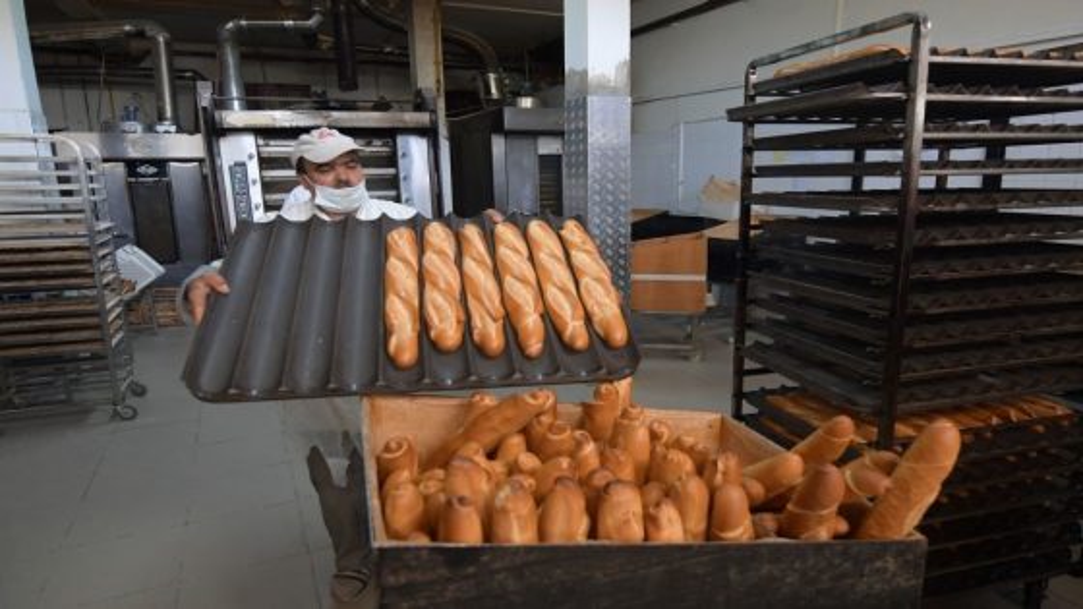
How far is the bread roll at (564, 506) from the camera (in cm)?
73.4
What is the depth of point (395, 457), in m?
0.899
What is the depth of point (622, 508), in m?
0.734
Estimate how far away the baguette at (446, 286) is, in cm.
107.9
